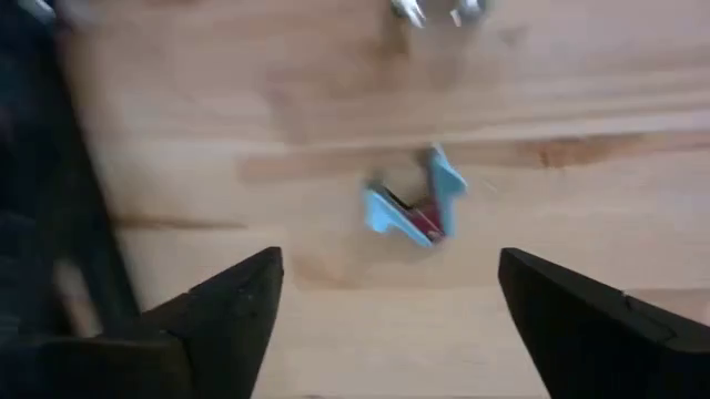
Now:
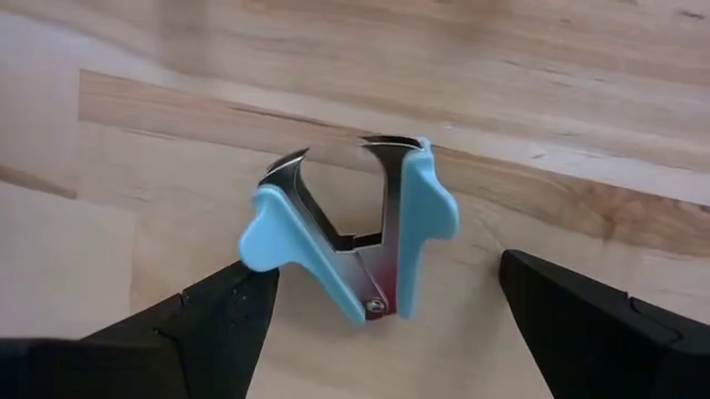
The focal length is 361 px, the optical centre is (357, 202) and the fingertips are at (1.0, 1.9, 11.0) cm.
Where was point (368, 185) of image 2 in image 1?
[411, 174]
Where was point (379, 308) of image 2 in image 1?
[437, 236]
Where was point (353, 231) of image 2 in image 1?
[412, 200]
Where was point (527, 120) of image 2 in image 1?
[487, 116]
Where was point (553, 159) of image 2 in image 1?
[504, 132]
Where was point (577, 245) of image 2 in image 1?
[530, 175]
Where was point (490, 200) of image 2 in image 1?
[478, 163]
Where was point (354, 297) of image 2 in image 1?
[422, 234]
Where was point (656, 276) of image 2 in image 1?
[575, 180]
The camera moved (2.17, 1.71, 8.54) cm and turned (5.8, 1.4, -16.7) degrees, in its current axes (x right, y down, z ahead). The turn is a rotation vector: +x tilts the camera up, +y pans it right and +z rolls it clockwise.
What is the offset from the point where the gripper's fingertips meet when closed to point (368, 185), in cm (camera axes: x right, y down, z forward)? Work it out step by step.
In image 1: (411, 174)
Lens distortion: small
Corrected for the turn = (411, 174) rotated by (-5.8, -1.4, 16.7) degrees = (403, 225)
Shift in y = 225 - 185 = 40 px
Pixels from centre = 225 - 202 = 23 px
Depth = (focal length * move down - pixels from centre * move ahead) / shift = (361 * 1.71 - 23 * 8.54) / 40 = (617.31 - 196.42) / 40 = 420.89 / 40 = 10.5 cm
Right of the camera = (x - centre x) * depth / focal length = (368 - 357) * 10.5 / 361 = 0.3 cm
Down from the camera = (y - centre y) * depth / focal length = (185 - 202) * 10.5 / 361 = -0.5 cm
Offset = (right, down, depth) - fingertips = (0.3, -0.5, 10.5) - (1.0, 1.9, 11.0) = (-0.7, -2.4, -0.5) cm
Between the fingers? no
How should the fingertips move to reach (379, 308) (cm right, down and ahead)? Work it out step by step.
In image 1: (437, 236)
Lens distortion: small
Corrected for the turn = (437, 236) rotated by (-5.8, -1.4, 16.7) degrees = (411, 293)
Shift in x = 411 - 379 = 32 px
Pixels from centre = 411 - 357 = 54 px
Depth = (focal length * move right - pixels from centre * move ahead) / shift = (361 * 2.17 - 54 * 8.54) / 32 = (783.37 - 461.16) / 32 = 322.21 / 32 = 10.1 cm
Right of the camera = (x - centre x) * depth / focal length = (379 - 357) * 10.1 / 361 = 0.6 cm
Down from the camera = (y - centre y) * depth / focal length = (308 - 202) * 10.1 / 361 = 3.0 cm
Offset = (right, down, depth) - fingertips = (0.6, 3.0, 10.1) - (1.0, 1.9, 11.0) = (-0.4, 1.1, -0.9) cm
Between the fingers? yes
